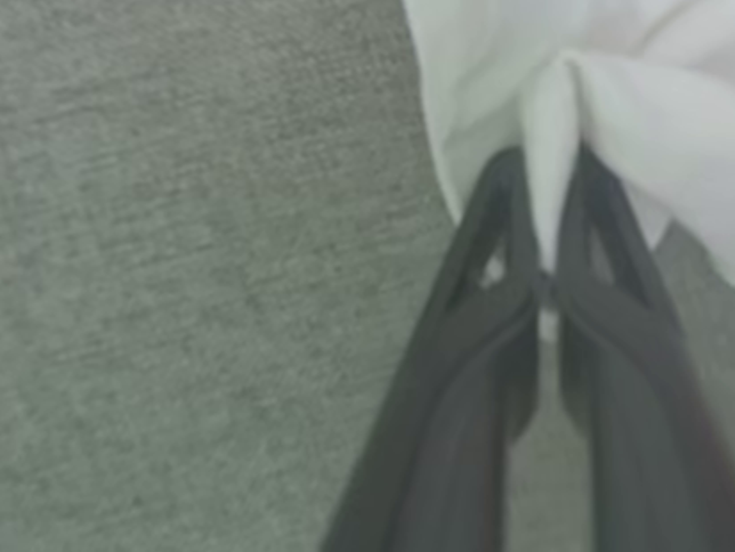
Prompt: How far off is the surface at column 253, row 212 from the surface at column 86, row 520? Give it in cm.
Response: 4.4 centimetres.

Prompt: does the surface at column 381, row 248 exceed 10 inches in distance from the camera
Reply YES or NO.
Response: NO.

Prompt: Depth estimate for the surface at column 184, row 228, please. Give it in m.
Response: 0.119 metres.

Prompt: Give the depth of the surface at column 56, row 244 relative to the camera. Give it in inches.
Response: 4.7 inches.

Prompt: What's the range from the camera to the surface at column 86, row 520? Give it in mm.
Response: 128 millimetres.

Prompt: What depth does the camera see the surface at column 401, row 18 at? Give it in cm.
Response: 11.2 centimetres.

